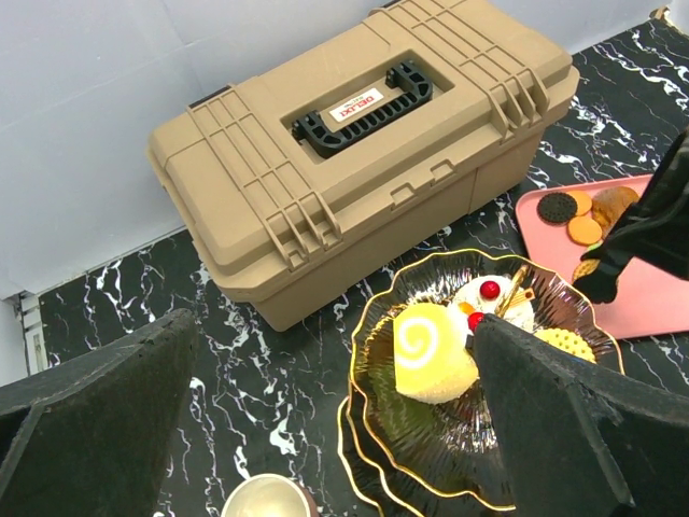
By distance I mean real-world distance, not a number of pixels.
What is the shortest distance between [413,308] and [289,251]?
0.167m

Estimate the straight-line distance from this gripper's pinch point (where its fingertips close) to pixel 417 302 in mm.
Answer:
185

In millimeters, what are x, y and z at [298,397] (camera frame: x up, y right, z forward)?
(-167, -55, 557)

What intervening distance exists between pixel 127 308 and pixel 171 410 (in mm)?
580

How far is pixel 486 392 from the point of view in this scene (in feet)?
0.456

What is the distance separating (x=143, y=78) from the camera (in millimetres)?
543

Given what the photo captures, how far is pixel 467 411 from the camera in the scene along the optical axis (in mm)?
298

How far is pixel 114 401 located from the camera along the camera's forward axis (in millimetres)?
96

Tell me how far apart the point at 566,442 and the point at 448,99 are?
0.429m

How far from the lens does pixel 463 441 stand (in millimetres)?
287

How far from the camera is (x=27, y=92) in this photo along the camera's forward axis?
1.627ft

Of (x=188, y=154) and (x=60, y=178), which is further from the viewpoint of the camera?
(x=60, y=178)

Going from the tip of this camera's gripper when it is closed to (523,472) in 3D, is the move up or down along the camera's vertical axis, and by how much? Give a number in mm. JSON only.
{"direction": "down", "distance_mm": 32}

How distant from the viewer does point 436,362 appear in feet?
0.907

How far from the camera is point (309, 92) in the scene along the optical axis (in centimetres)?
49.9

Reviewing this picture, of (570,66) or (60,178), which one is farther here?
(60,178)

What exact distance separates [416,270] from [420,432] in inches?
4.40

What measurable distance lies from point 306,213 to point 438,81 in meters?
0.211

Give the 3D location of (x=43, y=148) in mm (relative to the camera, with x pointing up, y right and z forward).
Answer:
(131, -356, 545)

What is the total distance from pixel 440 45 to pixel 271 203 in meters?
0.260

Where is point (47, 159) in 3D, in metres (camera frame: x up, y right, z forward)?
(0.120, -0.360, 0.559)

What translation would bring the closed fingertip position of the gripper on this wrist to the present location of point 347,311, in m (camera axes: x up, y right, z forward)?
(-0.050, 0.007, 0.456)

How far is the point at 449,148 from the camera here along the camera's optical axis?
0.473 meters

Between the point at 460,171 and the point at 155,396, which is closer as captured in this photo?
the point at 155,396

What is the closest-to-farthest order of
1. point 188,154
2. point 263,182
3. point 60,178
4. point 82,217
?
1. point 263,182
2. point 188,154
3. point 60,178
4. point 82,217

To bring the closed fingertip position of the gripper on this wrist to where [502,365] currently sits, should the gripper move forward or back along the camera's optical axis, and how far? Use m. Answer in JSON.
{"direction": "back", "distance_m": 0.023}

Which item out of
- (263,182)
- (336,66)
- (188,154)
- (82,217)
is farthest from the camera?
(82,217)
